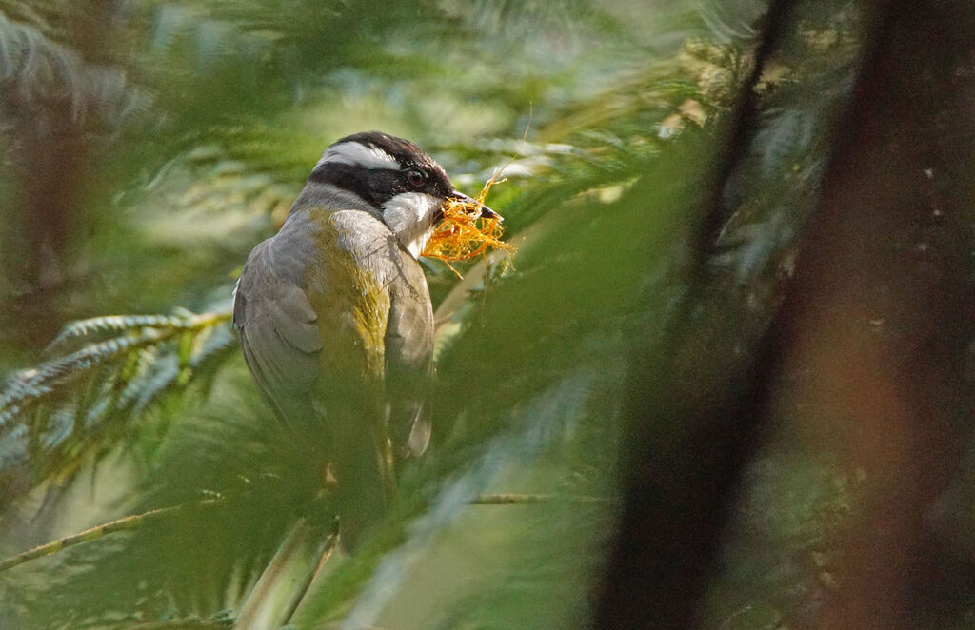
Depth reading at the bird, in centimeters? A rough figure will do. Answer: 41 centimetres
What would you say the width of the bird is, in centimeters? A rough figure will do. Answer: 6 centimetres
